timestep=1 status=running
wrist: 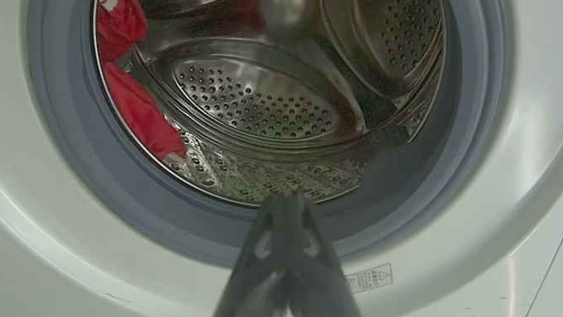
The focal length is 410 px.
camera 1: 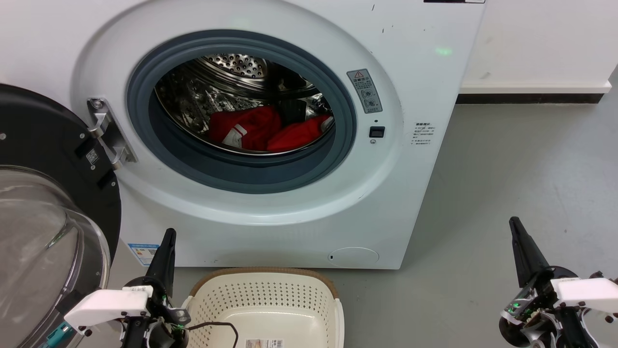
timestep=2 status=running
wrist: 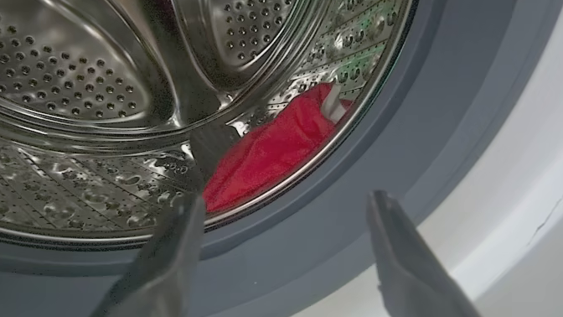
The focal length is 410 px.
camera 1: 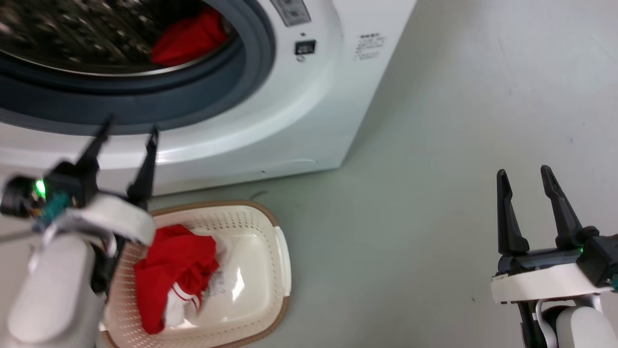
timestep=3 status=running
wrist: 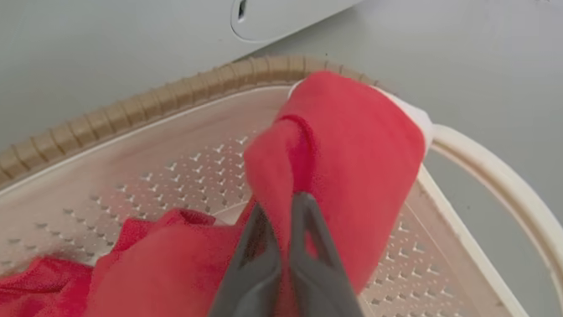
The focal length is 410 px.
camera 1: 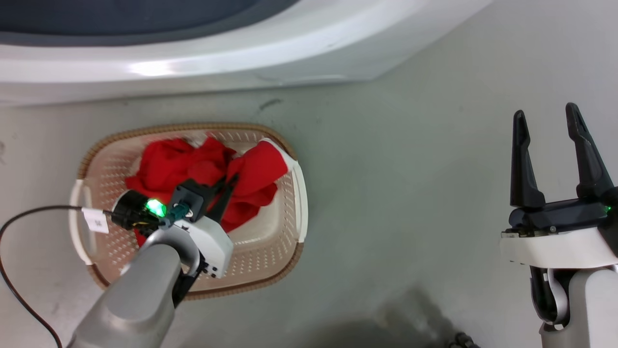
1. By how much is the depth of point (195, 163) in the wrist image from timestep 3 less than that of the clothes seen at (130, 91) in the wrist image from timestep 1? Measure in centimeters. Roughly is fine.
23 centimetres
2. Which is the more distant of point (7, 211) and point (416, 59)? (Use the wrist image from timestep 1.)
point (416, 59)
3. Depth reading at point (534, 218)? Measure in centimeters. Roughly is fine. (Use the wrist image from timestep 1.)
33 centimetres
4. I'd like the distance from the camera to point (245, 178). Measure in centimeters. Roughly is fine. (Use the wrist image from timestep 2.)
32 centimetres
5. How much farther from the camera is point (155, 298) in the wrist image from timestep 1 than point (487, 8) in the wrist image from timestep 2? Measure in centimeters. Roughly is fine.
24 centimetres
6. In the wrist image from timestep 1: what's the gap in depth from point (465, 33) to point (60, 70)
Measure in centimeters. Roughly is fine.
4 centimetres
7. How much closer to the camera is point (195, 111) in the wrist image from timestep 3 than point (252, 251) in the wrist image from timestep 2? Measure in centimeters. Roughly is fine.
7 centimetres
